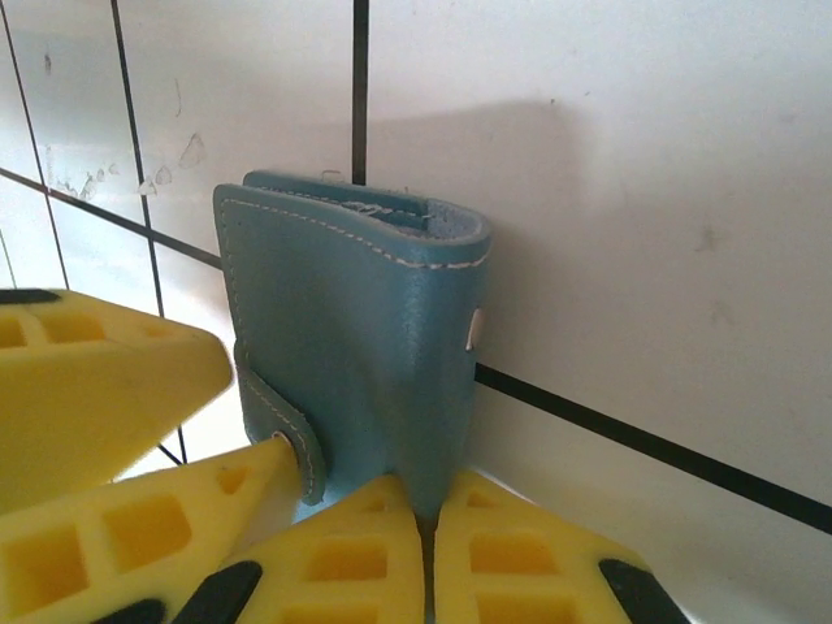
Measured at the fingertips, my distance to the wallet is 4 centimetres.
